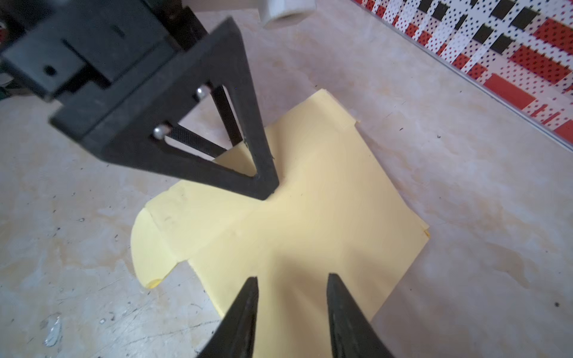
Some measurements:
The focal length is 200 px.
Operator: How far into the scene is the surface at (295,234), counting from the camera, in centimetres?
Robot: Approximately 12.9 centimetres.
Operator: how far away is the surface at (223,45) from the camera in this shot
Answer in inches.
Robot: Approximately 2.9 inches.
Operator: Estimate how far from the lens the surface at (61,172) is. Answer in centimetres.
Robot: Approximately 21.1 centimetres.
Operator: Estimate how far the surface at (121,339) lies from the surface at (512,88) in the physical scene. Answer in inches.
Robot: Approximately 22.5 inches.
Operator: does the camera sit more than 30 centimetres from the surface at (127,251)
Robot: No.
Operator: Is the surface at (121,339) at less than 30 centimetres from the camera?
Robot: Yes.
